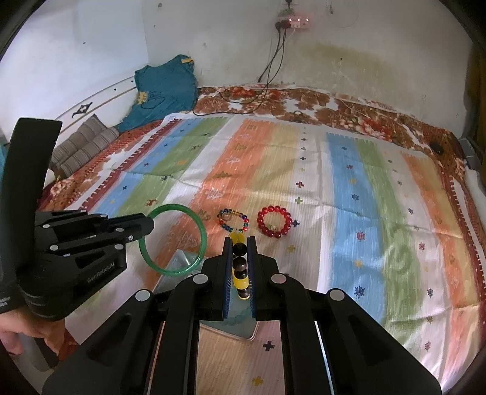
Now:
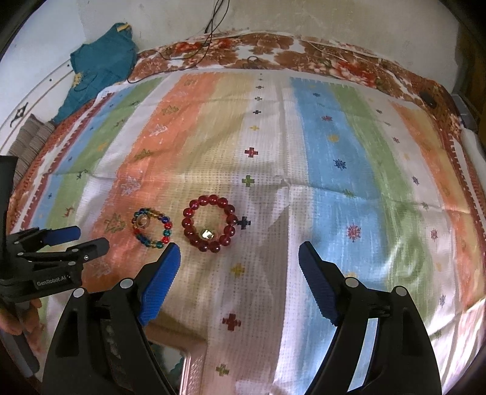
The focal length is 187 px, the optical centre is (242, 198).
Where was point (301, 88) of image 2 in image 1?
[334, 143]
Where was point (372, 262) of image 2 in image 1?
[372, 255]
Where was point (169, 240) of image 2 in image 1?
[247, 229]
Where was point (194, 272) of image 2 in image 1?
[263, 249]
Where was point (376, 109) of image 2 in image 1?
[388, 159]
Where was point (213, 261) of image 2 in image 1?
[275, 243]
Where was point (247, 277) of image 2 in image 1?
[297, 253]
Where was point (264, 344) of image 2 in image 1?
hidden
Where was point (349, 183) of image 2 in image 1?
[360, 208]
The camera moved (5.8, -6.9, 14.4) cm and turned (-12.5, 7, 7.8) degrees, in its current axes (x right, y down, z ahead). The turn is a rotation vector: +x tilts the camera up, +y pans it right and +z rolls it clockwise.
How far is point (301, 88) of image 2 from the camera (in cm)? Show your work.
In image 1: (334, 143)
Lens distortion: too large to triangulate
Depth by eye ≈ 39.8 cm
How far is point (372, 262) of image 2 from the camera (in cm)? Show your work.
In image 1: (372, 255)
Lens distortion: too large to triangulate
Depth by eye ≈ 18.4 cm
